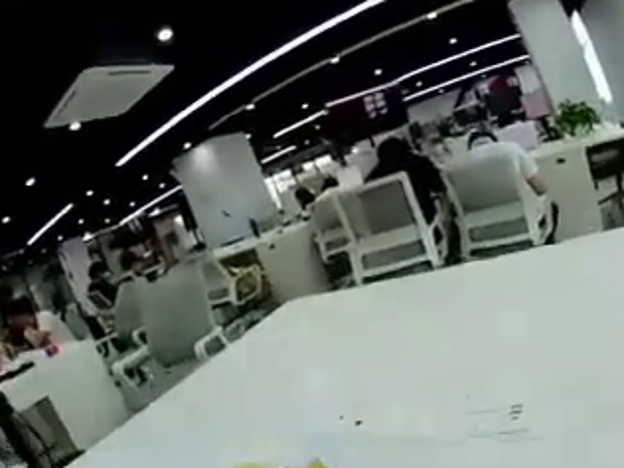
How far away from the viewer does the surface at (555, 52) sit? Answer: 4361 millimeters
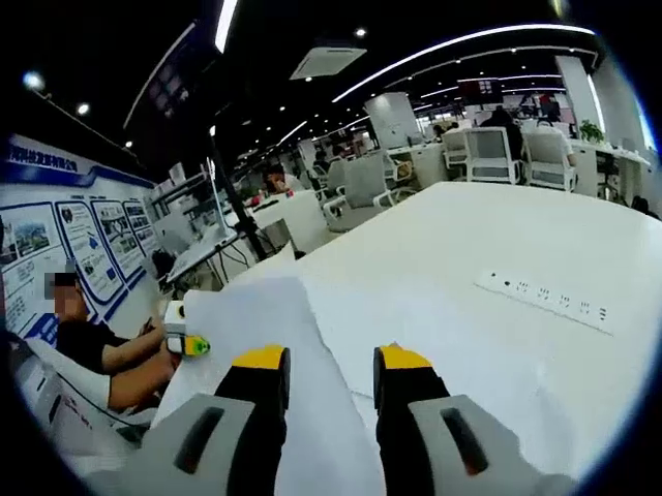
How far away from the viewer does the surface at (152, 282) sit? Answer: 2321 millimeters
